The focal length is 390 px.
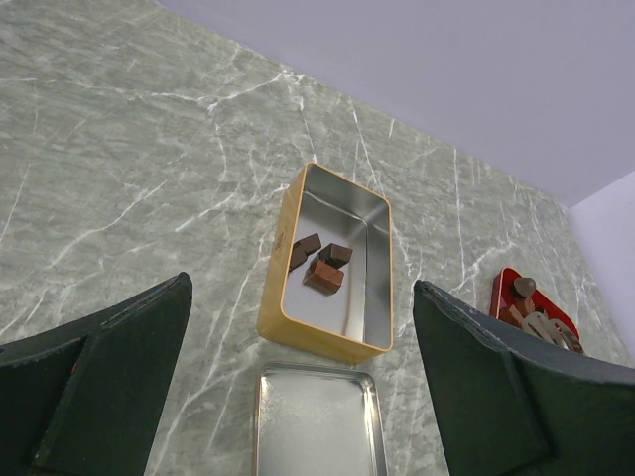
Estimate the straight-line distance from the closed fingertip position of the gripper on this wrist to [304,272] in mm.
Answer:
261

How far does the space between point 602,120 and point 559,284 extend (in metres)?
0.314

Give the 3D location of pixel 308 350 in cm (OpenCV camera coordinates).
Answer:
(-0.7, 10.2, 36.0)

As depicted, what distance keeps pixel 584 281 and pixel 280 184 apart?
64.6 cm

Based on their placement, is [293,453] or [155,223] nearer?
[293,453]

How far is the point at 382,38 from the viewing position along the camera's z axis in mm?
568

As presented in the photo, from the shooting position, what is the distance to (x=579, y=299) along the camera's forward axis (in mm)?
690

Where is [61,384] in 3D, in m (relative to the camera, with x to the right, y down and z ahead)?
(-0.050, 0.028, 0.075)

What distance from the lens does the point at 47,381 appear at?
71 mm

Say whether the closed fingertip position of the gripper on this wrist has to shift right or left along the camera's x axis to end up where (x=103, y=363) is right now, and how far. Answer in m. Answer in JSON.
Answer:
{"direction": "left", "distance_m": 0.043}

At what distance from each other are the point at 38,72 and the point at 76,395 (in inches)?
16.08

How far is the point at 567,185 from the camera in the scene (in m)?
0.852

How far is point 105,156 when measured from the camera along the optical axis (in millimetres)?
359

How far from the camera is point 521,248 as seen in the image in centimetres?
67.6

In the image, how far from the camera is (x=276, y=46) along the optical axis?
0.570m

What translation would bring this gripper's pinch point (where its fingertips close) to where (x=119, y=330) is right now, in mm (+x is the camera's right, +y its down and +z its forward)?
(-43, 5, -53)

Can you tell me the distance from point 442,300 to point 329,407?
265mm

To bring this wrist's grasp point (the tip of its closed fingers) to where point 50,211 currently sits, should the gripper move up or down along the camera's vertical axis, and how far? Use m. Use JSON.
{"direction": "up", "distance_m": 0.041}

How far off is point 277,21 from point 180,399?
49.8 centimetres

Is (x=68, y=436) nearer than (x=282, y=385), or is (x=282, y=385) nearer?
(x=68, y=436)

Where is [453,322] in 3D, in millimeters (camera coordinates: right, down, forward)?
(37, 22, 105)

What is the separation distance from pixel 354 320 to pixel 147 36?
41.8 cm

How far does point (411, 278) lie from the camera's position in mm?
489

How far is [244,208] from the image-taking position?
411mm

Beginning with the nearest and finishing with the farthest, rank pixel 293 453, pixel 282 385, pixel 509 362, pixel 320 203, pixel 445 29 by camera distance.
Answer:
1. pixel 509 362
2. pixel 293 453
3. pixel 282 385
4. pixel 320 203
5. pixel 445 29

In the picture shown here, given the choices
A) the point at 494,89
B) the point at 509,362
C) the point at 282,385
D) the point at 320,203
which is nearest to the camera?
the point at 509,362
